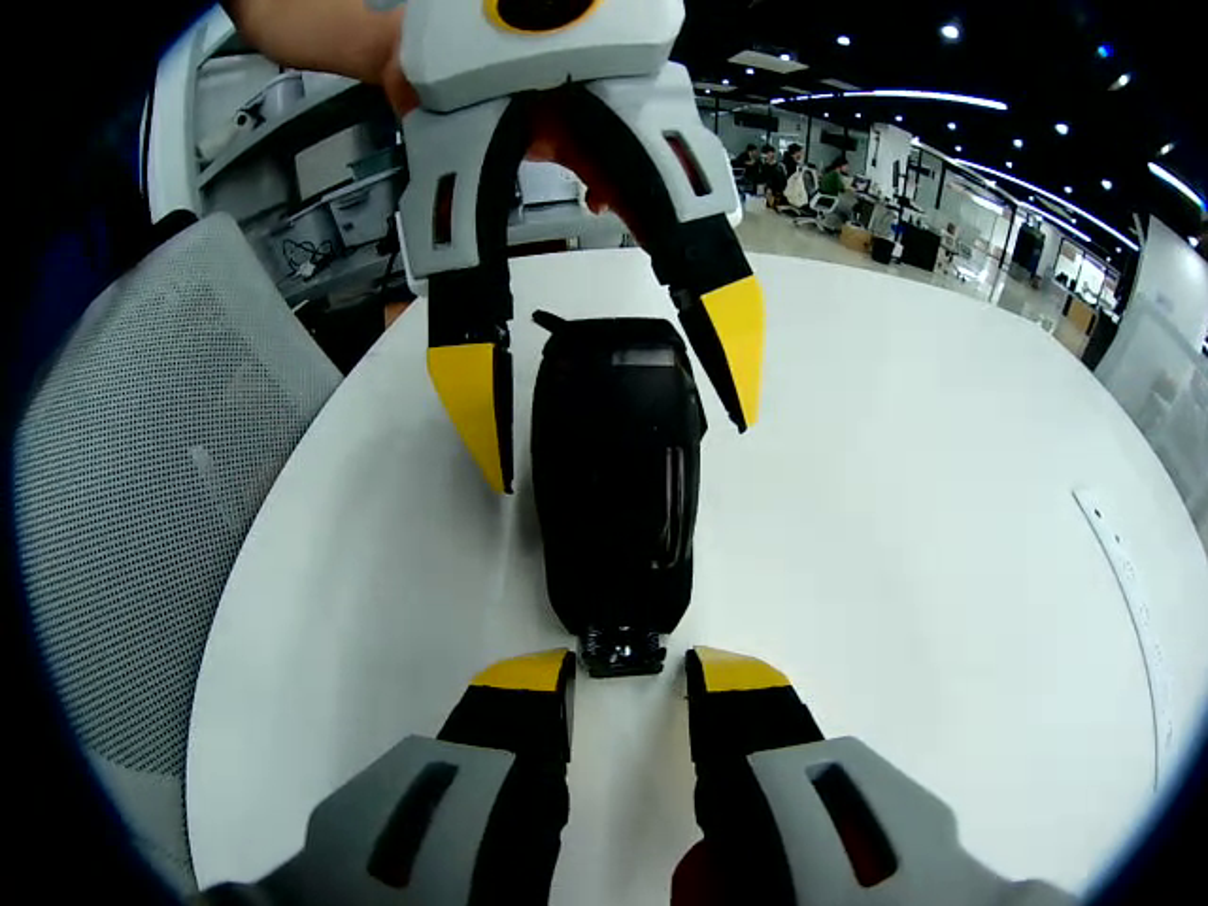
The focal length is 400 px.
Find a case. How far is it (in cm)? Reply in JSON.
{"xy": [618, 463], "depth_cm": 10.0}
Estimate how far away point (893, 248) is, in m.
3.215
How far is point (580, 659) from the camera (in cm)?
12.4
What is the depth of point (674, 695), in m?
0.115
